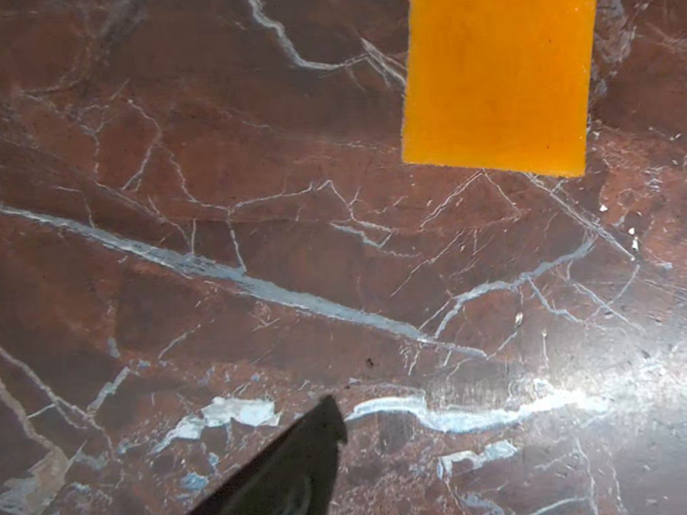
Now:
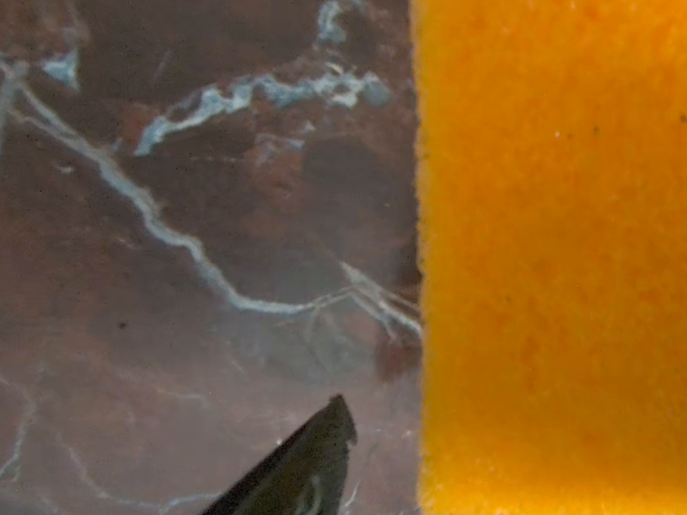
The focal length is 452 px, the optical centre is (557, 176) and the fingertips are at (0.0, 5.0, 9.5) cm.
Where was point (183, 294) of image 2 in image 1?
[268, 57]
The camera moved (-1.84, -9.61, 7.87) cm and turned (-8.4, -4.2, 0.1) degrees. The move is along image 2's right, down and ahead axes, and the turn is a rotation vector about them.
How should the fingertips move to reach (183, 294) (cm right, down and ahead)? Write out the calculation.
In image 1: (268, 57)
Lens distortion: small
With the camera's turn undone = (268, 57) rotated by (8.4, 4.2, -0.1) degrees = (300, -10)
Parallax in y = -10 - 294 = -304 px
Pixels from centre = -10 - 176 = -186 px
Depth = (focal length * move down - pixels from centre * move ahead) / parallax = (452 * (-9.61) - (-186) * 7.87) / (-304) = (-4343.72 - (-1463.82)) / (-304) = -2879.9 / (-304) = 9.5 cm
Right of the camera: about -7.9 cm
Down from the camera: about 2.3 cm
Offset = (right, down, depth) - fingertips = (-7.9, 2.3, 9.5) - (0.0, 5.0, 9.5) = (-7.9, -2.7, 0.0) cm
Between the fingers? no
